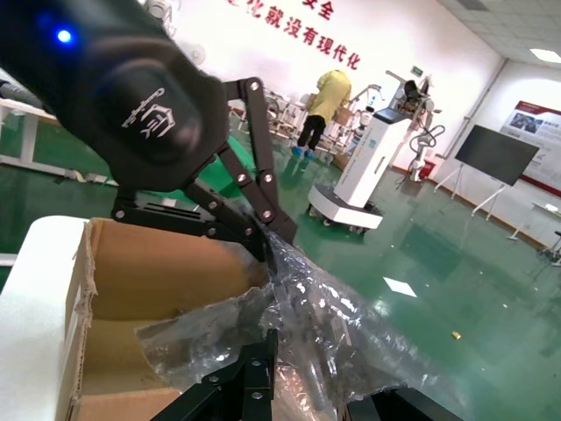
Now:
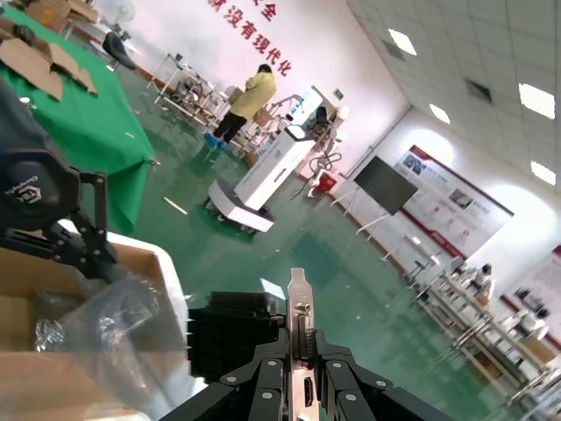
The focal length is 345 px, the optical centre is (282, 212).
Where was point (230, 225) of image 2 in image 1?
[337, 229]
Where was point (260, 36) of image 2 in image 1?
[323, 37]
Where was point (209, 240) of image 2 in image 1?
[320, 247]
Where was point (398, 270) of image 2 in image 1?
[534, 246]
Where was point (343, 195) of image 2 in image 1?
[445, 177]
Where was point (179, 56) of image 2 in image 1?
hidden
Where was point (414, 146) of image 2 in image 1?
[521, 103]
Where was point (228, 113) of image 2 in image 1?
[307, 118]
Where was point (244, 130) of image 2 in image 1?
[326, 134]
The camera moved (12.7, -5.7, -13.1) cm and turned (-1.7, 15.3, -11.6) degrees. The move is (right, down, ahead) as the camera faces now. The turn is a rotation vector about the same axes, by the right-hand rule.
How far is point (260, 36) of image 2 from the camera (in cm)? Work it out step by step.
Match in image 1: (323, 37)
Lens distortion: small
Without the rotation = (323, 37) rotated by (1.7, -15.3, 11.6) degrees = (267, 28)
Shift in y = 28 - 36 = -8 px, too small to triangulate
Depth ≈ 561.1 cm
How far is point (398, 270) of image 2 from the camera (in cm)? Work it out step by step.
Match in image 1: (534, 246)
Lens distortion: small
Without the rotation = (534, 246) rotated by (1.7, -15.3, 11.6) degrees = (404, 266)
Shift in x = 404 - 398 = 6 px, too small to triangulate
Depth ≈ 650.6 cm
